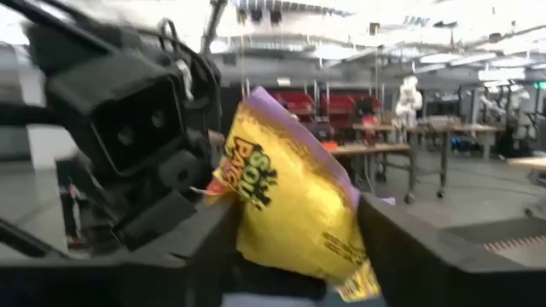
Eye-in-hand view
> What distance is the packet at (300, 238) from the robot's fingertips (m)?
0.018 meters.
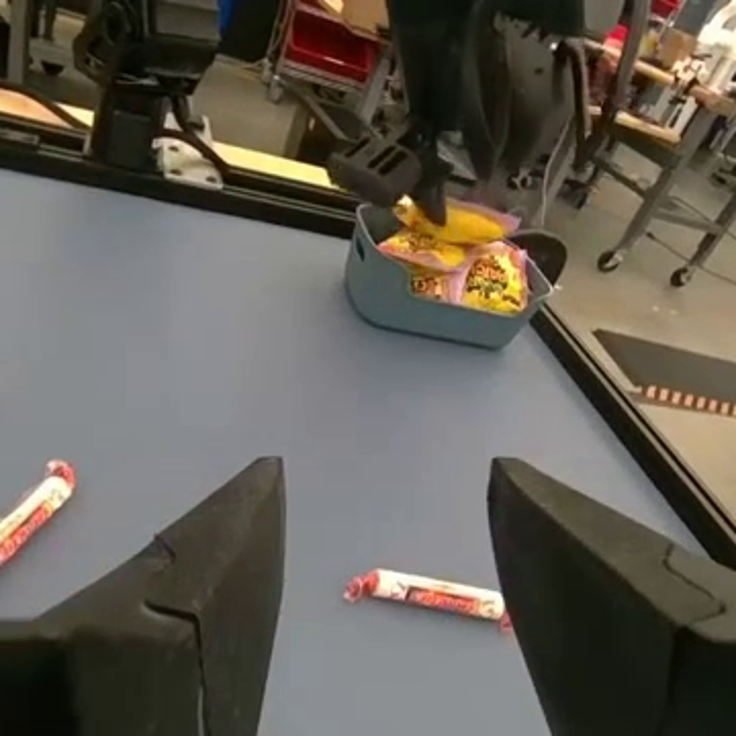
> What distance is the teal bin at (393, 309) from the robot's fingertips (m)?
0.388 meters.
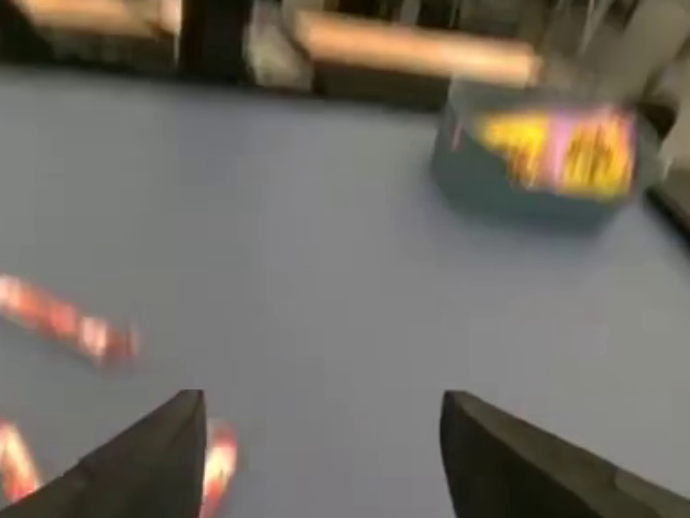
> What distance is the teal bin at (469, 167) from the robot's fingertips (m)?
0.349 meters.
